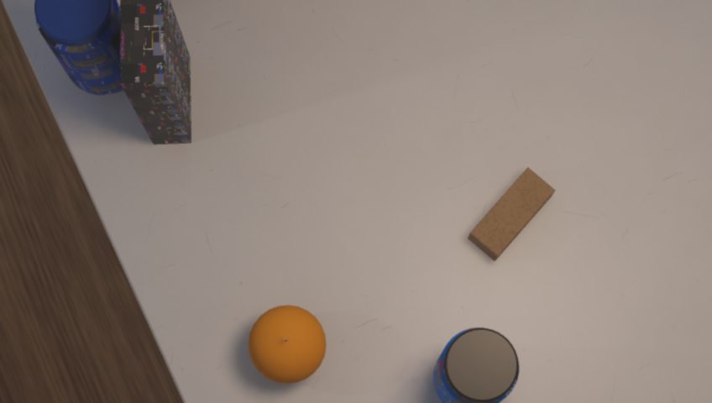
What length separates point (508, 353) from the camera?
3.757 ft

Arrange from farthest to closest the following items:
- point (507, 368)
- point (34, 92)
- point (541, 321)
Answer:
point (34, 92)
point (541, 321)
point (507, 368)

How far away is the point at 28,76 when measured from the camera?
200.1 centimetres

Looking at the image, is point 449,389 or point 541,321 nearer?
point 449,389

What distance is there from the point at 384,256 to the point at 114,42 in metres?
0.310

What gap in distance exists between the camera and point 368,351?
1.269m

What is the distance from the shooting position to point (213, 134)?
1.311m

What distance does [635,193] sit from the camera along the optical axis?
1.301m

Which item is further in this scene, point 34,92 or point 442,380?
point 34,92

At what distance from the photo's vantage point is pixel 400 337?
127.1cm

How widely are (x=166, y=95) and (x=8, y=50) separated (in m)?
0.928

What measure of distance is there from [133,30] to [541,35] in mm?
410

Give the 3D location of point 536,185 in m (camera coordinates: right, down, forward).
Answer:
(0.164, -0.015, 1.273)

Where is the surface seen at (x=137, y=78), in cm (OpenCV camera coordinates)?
(-17.5, -9.9, 112.3)

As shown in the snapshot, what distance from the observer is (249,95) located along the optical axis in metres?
1.320

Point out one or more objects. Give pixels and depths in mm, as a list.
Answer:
- jar (476, 368): 1142 mm

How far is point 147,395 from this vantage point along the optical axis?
1.905 meters

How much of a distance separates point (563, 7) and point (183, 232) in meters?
0.420
